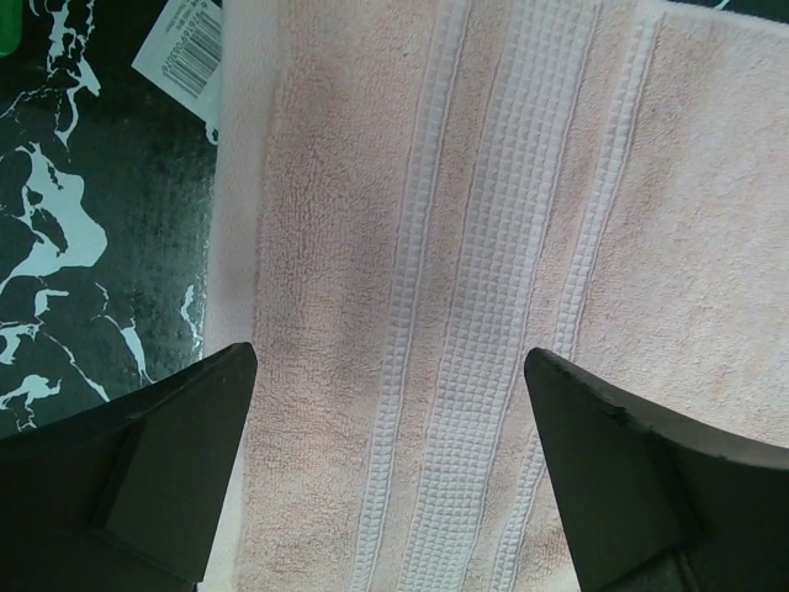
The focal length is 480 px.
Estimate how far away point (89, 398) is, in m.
0.173
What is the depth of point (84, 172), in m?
0.150
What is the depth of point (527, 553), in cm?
21.5
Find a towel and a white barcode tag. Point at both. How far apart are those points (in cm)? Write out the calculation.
Towel: pixel (464, 184), depth ≈ 16.4 cm
White barcode tag: pixel (179, 56), depth ≈ 14.4 cm
Gap across the image ≈ 9.5 cm
Depth gap = 16.4 − 14.4 = 2.0 cm
Straight-line distance = √(gap across the image² + depth gap²) = √(9.5² + 2.0²) = 9.7 cm
